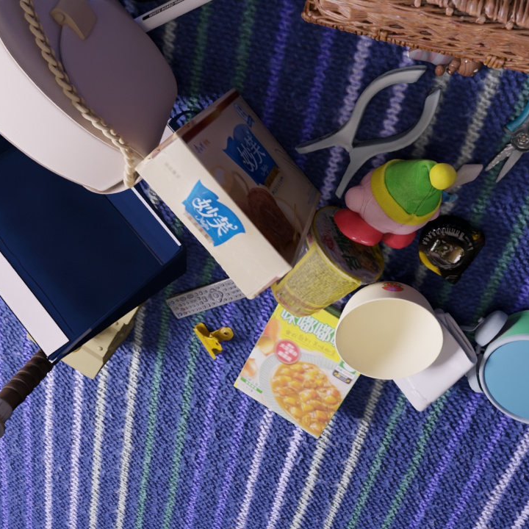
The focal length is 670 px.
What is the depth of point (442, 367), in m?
0.785
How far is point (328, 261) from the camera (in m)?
0.706
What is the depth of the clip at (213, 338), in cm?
88.5
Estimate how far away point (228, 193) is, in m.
0.632
